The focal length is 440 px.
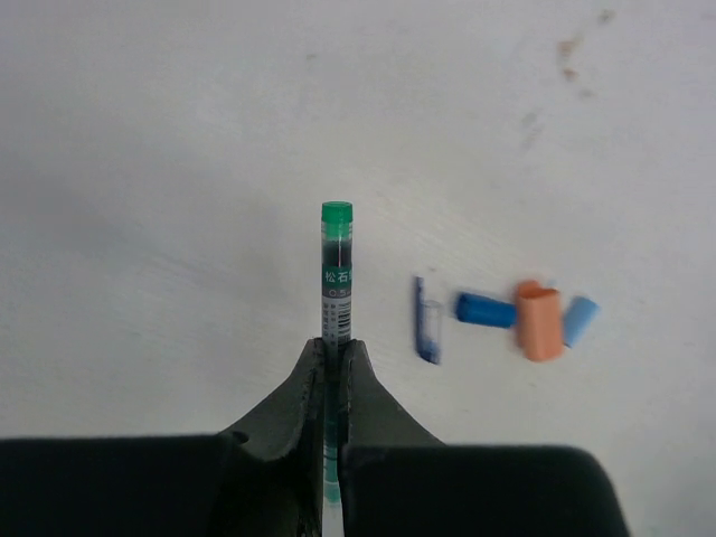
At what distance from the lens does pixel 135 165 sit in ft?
0.646

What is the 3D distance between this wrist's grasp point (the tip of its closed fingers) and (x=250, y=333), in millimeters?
90

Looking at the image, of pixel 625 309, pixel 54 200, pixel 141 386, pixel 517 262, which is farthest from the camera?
pixel 625 309

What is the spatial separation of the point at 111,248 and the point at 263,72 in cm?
10.9

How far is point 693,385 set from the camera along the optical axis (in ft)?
0.984

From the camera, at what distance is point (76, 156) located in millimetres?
191

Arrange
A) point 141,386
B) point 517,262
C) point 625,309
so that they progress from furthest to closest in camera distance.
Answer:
point 625,309
point 517,262
point 141,386

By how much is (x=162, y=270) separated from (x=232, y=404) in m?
0.078

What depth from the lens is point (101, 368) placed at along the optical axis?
8.22 inches

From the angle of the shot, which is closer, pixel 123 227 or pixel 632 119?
pixel 123 227

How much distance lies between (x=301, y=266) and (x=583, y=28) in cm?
20.0

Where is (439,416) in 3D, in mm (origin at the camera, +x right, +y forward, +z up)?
(44, 257, -85)

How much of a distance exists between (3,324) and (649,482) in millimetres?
404

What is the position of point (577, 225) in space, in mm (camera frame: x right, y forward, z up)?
(126, 256, 28)

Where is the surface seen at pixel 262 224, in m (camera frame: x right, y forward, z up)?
(-0.051, 0.214, 0.024)

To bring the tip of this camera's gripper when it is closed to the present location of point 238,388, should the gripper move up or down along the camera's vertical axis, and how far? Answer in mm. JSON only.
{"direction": "down", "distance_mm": 36}

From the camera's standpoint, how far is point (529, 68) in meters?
0.232

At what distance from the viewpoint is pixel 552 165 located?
0.805ft

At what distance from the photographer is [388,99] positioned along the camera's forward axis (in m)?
0.218

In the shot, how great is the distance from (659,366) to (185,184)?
0.313 meters

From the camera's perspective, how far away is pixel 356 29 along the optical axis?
0.685 feet

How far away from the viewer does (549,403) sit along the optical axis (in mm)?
274

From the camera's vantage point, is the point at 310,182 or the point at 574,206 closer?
the point at 310,182

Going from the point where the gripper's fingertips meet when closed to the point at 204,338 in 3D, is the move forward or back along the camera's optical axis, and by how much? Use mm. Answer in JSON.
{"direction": "forward", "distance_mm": 70}

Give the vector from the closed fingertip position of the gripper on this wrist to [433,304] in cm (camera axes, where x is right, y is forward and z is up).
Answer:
(4.6, 9.5, 0.6)

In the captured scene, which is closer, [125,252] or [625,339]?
[125,252]

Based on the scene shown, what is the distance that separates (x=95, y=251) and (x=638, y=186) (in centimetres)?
29.9
